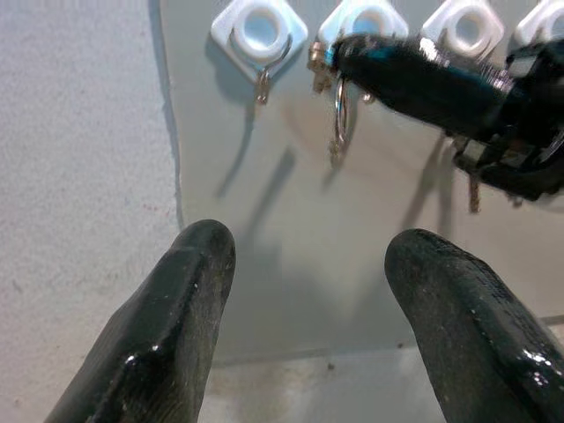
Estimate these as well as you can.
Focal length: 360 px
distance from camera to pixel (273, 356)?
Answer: 0.255 meters.
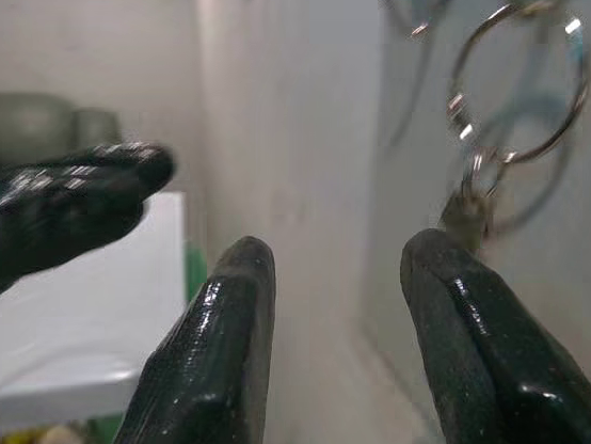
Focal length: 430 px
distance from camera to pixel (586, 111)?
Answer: 0.120 meters.
